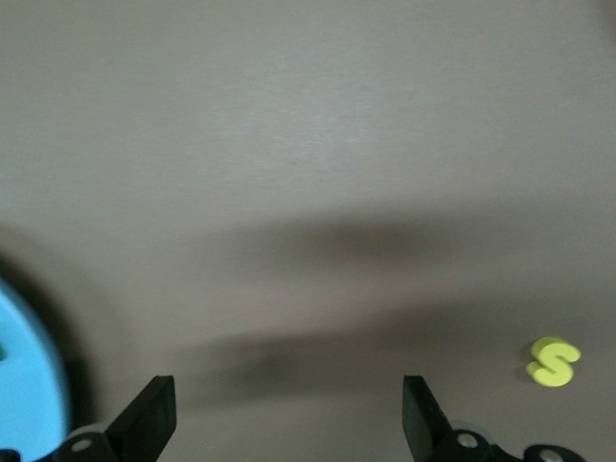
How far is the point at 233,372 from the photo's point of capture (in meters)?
0.216

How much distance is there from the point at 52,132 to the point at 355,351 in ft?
0.658

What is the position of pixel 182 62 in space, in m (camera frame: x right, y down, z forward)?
(-0.063, -0.085, 0.197)

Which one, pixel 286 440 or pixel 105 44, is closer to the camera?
pixel 105 44

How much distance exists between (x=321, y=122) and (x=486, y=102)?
0.267ft

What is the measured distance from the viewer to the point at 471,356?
0.672 ft

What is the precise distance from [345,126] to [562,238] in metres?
0.124

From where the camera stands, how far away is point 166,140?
0.665 ft

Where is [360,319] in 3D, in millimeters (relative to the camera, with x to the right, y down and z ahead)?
(28, 48, 207)

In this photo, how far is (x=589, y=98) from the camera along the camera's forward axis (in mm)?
184

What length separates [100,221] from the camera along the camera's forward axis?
211mm

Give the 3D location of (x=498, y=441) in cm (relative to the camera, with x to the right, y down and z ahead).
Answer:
(10.6, 11.8, 21.0)

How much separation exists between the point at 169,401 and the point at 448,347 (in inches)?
5.59

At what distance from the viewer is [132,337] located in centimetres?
21.8

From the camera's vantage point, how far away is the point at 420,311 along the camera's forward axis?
20.4 cm

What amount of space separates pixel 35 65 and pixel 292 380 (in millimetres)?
215

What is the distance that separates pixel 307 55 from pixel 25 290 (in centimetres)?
20.1

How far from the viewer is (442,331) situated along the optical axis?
20.4 cm

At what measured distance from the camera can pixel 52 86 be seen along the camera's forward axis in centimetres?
20.4

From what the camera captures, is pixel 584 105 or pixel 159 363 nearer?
pixel 584 105

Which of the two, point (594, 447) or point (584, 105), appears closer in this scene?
point (584, 105)
